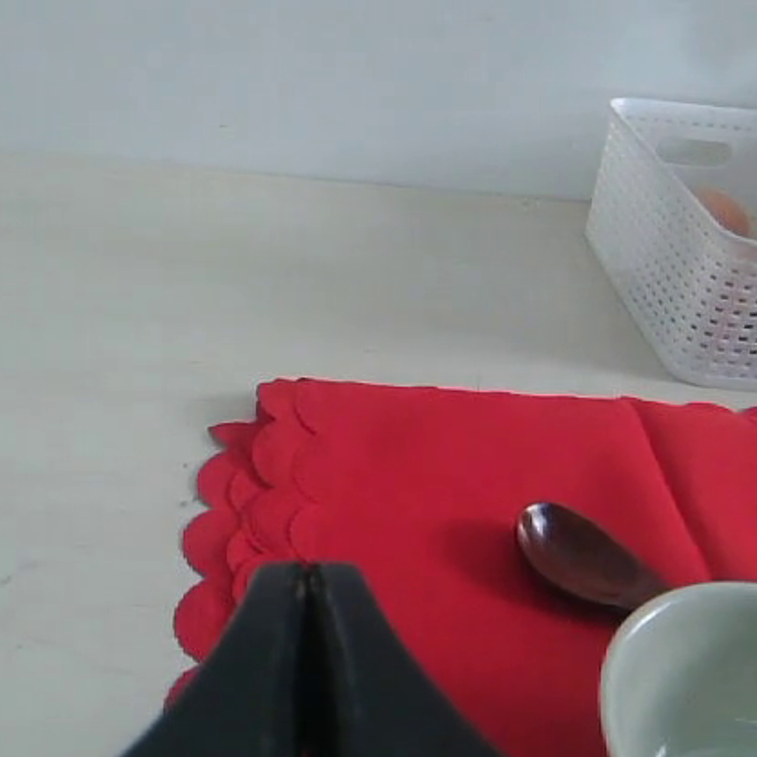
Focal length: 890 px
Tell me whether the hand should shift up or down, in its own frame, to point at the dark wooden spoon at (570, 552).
The gripper should go down.
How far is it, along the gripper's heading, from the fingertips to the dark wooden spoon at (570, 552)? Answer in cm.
About 20.9 cm.
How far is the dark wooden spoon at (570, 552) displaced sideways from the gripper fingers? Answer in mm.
Probably 104 mm right.
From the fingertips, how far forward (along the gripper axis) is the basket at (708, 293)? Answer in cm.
That'd be 34.5 cm.
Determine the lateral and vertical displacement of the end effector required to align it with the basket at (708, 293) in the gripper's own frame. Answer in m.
Shift 0.205 m right and 0.043 m down.
